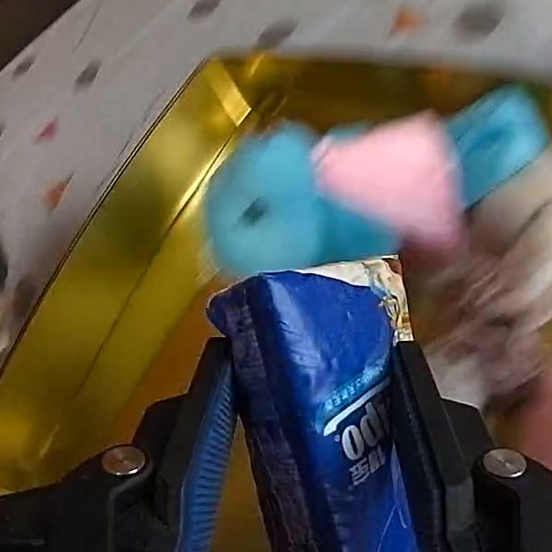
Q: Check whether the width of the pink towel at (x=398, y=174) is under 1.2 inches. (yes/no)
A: no
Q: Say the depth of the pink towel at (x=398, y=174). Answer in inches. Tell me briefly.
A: Somewhere near 8.9 inches.
